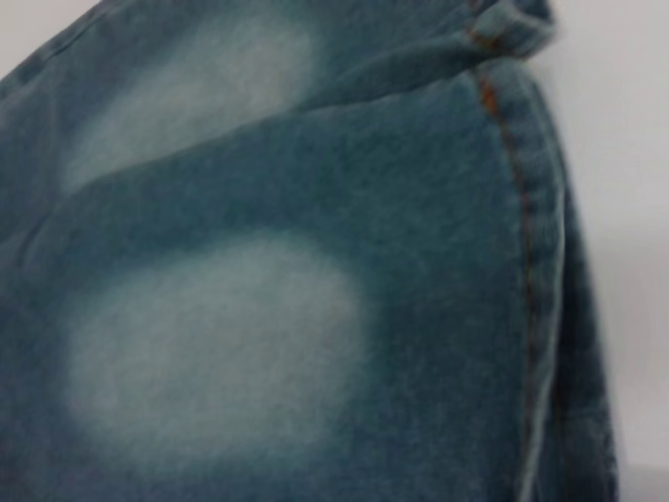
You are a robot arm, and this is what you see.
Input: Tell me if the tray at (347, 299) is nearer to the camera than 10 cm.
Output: I can't tell, because I don't see any tray.
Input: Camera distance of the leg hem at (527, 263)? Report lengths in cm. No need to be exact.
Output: 21 cm
